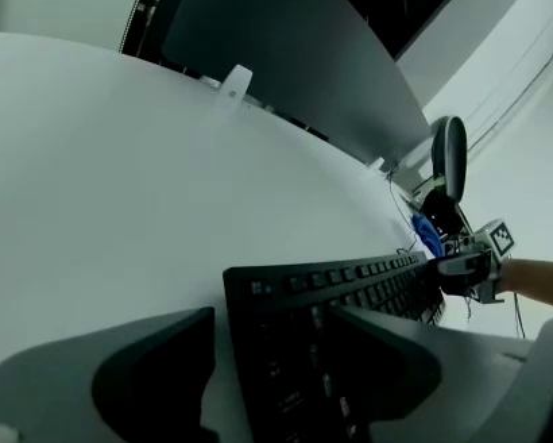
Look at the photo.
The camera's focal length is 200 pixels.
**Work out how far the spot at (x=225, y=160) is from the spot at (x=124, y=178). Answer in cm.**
11.0 centimeters

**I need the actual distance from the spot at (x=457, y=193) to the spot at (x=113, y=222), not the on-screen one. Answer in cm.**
133.7 centimeters

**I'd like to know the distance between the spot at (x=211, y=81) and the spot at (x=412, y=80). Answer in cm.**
76.9 centimeters

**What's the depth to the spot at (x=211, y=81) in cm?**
29.5 centimeters

